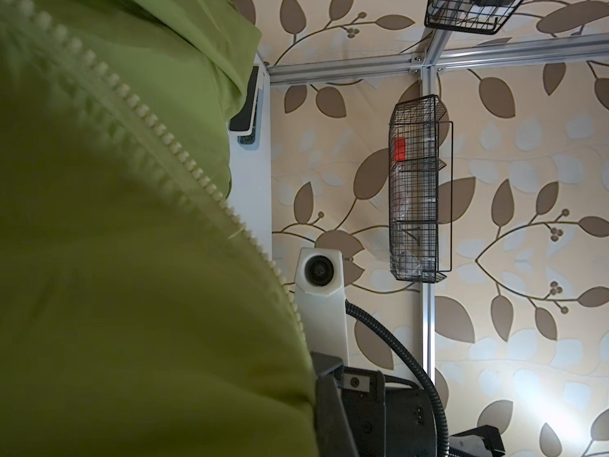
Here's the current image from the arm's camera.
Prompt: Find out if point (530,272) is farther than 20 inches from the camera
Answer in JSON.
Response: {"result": true}

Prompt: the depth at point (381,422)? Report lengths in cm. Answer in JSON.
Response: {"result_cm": 18.0}

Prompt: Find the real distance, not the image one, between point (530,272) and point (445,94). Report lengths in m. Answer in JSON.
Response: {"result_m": 0.477}

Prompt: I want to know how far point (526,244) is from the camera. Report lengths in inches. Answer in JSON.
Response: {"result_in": 26.5}

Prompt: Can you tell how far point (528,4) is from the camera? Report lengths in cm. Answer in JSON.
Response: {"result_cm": 54.1}

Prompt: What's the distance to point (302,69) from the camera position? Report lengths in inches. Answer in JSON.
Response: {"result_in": 29.6}

